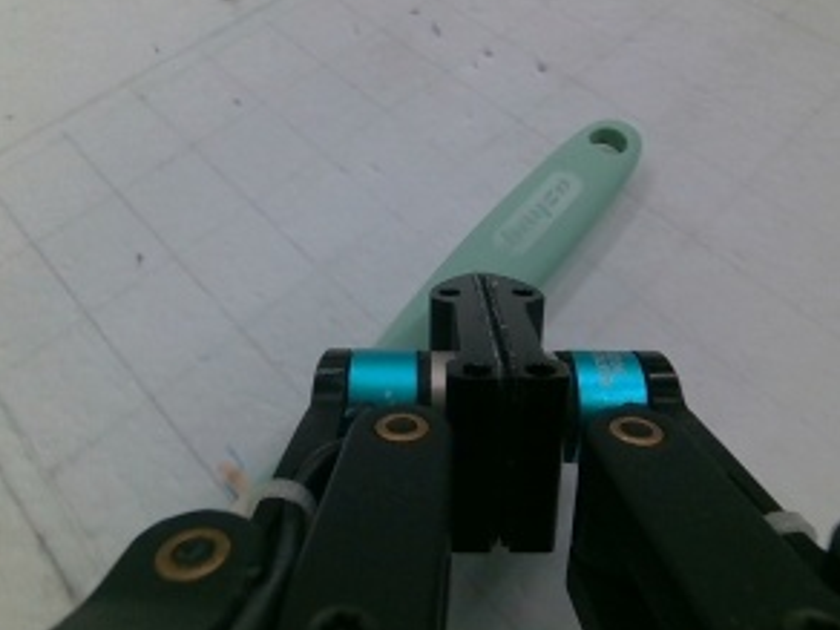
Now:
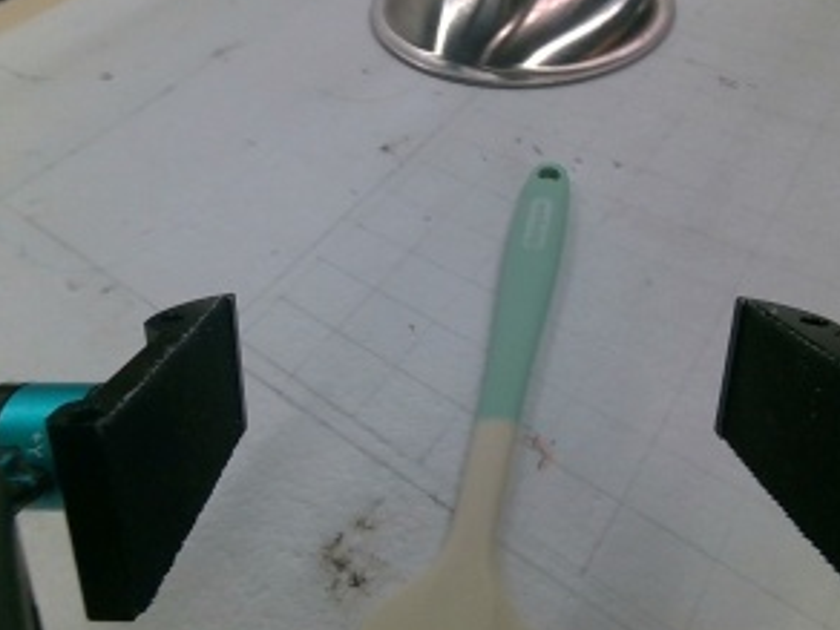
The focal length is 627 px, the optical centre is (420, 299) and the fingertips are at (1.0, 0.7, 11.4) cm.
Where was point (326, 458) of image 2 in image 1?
out of view
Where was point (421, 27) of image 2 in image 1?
out of view
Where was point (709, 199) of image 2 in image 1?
[656, 141]
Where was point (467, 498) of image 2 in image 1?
[91, 550]
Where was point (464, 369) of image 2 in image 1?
[182, 338]
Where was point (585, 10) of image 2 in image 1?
out of view
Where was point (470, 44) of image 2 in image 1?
out of view
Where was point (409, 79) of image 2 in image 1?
out of view
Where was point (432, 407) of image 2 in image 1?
[110, 388]
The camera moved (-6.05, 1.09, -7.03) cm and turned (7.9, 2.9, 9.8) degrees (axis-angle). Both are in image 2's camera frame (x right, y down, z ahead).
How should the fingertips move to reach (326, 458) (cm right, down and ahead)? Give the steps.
In image 1: out of view, so can't triangulate
Estimated depth ≈ 16.9 cm
Right of the camera = (x - centre x) × depth / focal length = (326 - 420) × 16.9 / 627 = -2.5 cm
Down from the camera = (y - centre y) × depth / focal length = (458 - 299) × 16.9 / 627 = 4.3 cm
Offset = (right, down, depth) - fingertips = (-2.5, 4.3, 16.9) - (1.0, 0.7, 11.4) = (-3.5, 3.6, 5.5) cm
Between the fingers? no
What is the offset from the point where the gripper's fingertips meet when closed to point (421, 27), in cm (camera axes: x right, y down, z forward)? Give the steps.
In image 1: out of view, so can't triangulate
Estimated depth ≈ 29.7 cm
Right of the camera = (x - centre x) × depth / focal length = (421 - 420) × 29.7 / 627 = 0.0 cm
Down from the camera = (y - centre y) × depth / focal length = (27 - 299) × 29.7 / 627 = -12.9 cm
Offset = (right, down, depth) - fingertips = (0.0, -12.9, 29.7) - (1.0, 0.7, 11.4) = (-1.0, -13.6, 18.3) cm
Between the fingers? no
